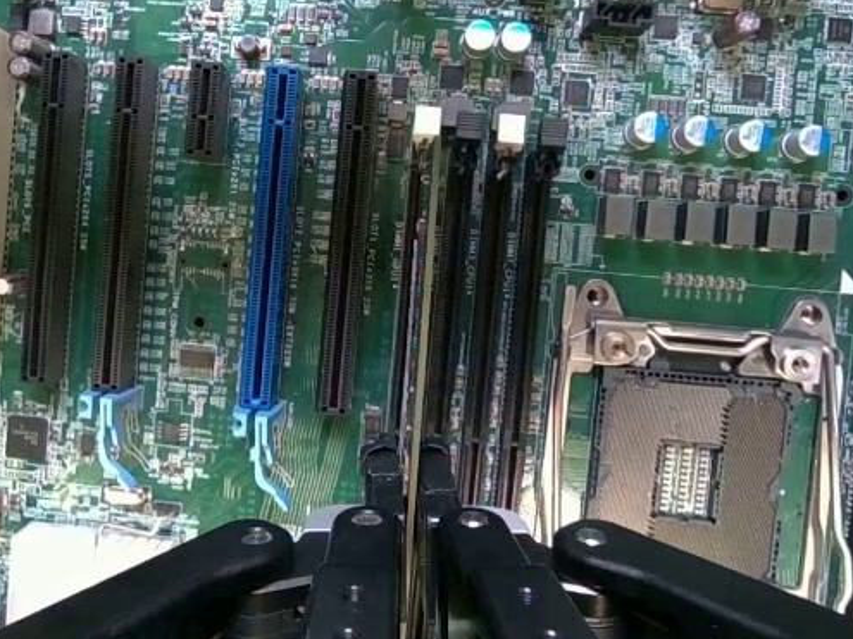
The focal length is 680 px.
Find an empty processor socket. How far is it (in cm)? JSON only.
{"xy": [690, 457], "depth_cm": 18.0}
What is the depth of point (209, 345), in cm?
18.9
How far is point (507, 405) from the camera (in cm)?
18.1
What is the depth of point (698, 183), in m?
0.180
